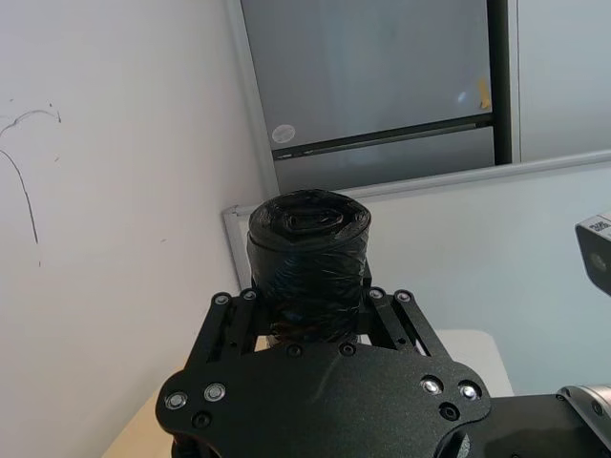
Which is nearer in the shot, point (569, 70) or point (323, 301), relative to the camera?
point (323, 301)

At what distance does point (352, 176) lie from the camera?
3.846ft

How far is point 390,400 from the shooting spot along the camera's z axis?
0.339 ft

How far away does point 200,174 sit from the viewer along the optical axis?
0.75 meters

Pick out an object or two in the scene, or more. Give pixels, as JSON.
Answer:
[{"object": "garbage bag", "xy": [307, 258]}]

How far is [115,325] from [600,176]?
915 mm

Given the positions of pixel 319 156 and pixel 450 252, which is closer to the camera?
pixel 450 252

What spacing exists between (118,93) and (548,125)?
3.350 feet

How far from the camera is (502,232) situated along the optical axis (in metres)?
0.80

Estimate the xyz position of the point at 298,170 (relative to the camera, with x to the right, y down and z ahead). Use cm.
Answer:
(-2.0, -19.0, 118.7)

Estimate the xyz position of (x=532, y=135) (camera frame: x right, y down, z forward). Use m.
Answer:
(0.610, -0.256, 0.998)

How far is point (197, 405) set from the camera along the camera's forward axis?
0.337 ft

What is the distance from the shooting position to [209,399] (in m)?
0.10

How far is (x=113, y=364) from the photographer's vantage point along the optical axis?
50.9 cm

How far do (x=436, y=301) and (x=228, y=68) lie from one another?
0.74 metres

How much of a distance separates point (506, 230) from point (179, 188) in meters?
0.67

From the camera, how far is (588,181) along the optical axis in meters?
0.75
